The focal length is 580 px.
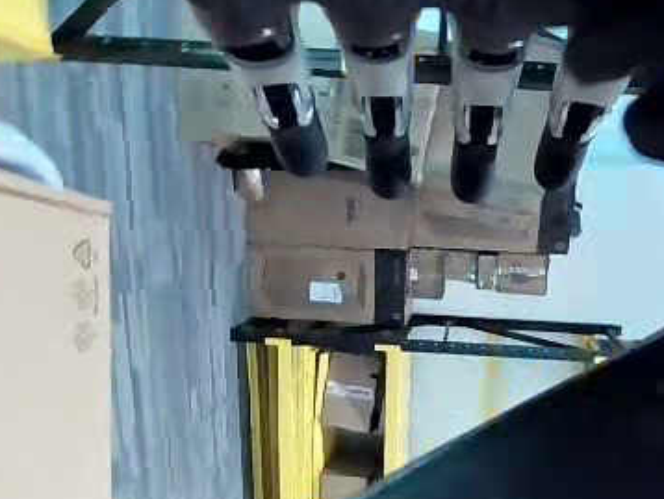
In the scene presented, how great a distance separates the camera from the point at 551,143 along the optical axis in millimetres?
163

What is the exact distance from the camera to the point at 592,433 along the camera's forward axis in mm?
92

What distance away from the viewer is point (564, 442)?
3.60 inches

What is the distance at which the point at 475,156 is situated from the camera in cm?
17.4

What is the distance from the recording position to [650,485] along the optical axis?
0.09 meters

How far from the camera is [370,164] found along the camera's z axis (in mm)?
184

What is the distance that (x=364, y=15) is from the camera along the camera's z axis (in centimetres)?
8.2

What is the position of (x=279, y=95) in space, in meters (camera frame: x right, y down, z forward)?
(-0.011, -0.035, 0.146)

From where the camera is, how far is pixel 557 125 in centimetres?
15.5

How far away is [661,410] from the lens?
93 millimetres
